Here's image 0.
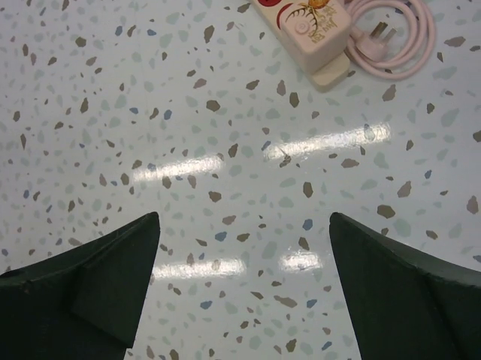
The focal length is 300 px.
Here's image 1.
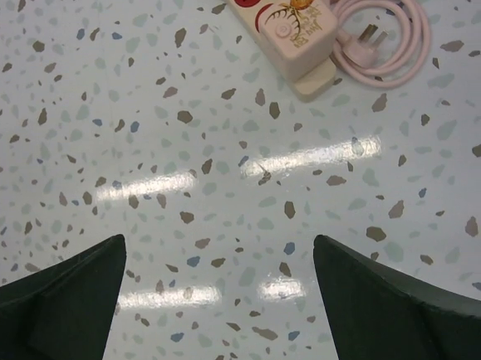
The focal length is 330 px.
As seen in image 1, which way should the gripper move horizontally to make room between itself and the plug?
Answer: Left
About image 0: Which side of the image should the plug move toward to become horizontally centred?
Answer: Left
